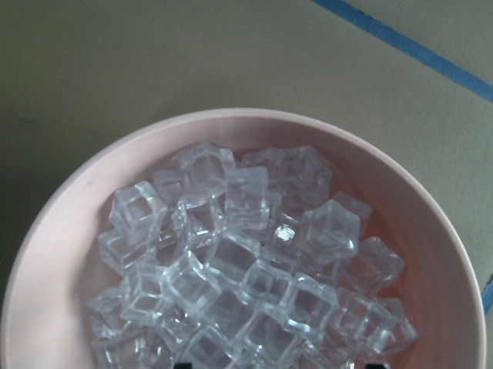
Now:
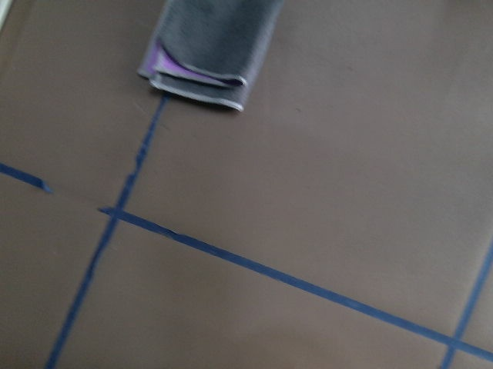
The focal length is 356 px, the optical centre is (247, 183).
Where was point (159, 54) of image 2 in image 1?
out of view
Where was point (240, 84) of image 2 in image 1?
out of view
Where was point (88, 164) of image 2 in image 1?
out of view
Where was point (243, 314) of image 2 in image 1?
[238, 40]
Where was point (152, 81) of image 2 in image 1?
out of view
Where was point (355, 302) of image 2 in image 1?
[421, 46]
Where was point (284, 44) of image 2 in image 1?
out of view
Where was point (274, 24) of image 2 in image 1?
out of view
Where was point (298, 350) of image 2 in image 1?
[319, 111]
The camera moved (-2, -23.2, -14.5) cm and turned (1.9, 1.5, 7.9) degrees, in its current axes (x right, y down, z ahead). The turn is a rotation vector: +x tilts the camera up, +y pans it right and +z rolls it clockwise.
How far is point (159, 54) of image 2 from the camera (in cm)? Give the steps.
Match in image 1: out of view, so can't triangulate
Estimated depth ≈ 38.0 cm
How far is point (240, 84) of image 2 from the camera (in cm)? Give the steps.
Match in image 1: out of view, so can't triangulate
Estimated depth ≈ 36.7 cm
